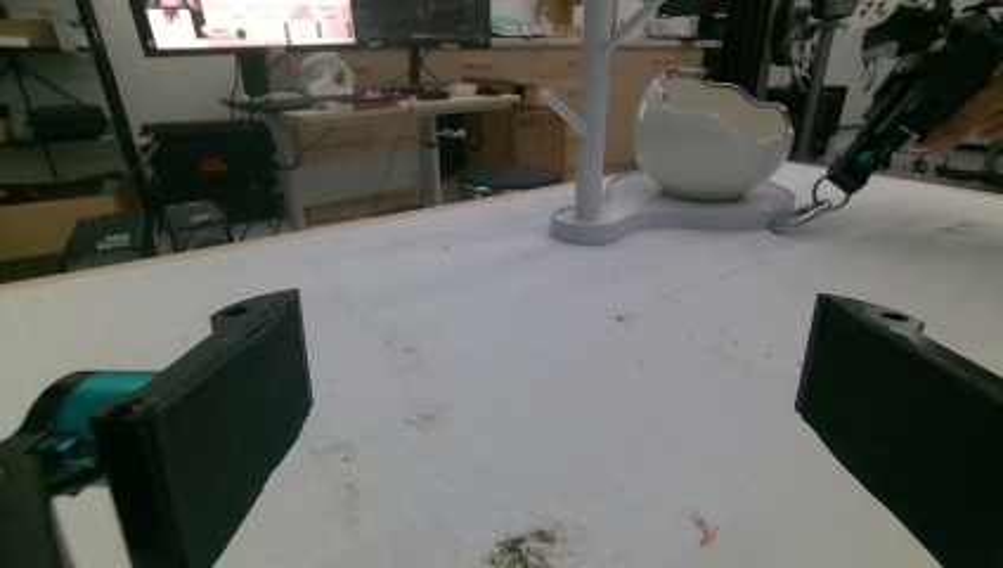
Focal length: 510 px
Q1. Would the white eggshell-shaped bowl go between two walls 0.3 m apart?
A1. yes

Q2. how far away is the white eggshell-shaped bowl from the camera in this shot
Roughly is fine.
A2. 0.40 m

